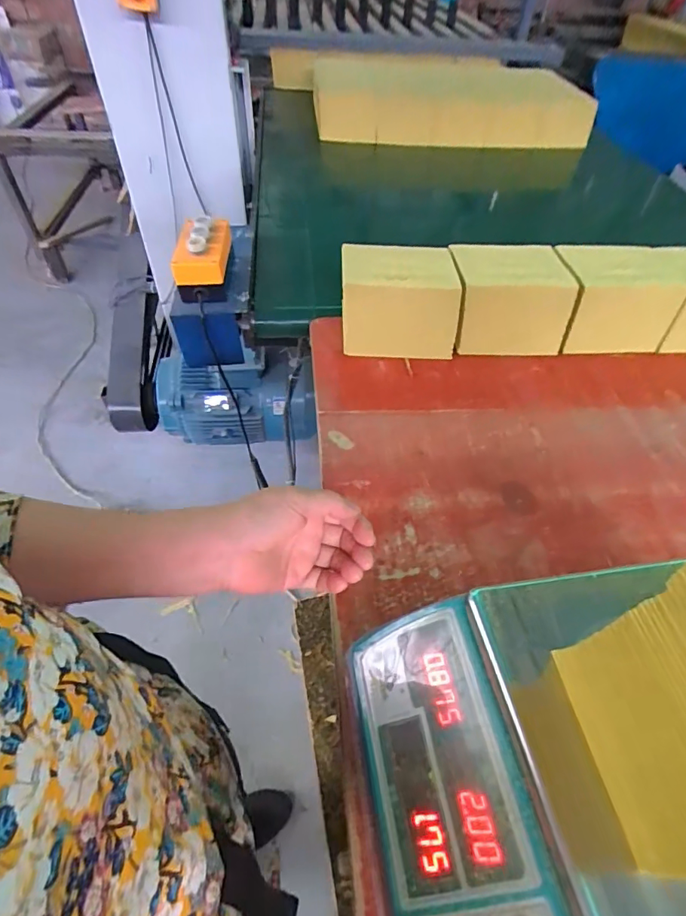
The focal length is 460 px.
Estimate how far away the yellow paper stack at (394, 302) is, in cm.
69.9
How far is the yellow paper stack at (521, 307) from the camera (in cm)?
71.8
